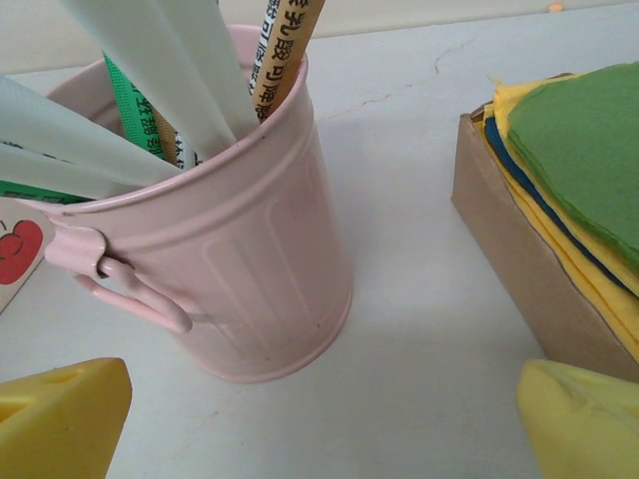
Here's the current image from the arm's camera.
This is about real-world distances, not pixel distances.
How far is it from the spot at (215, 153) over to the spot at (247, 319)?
6.1cm.
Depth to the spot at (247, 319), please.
13.3cm.
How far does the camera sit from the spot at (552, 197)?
13.6cm.
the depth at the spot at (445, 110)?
27.2cm.
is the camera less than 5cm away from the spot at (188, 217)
No.
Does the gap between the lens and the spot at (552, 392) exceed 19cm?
No.
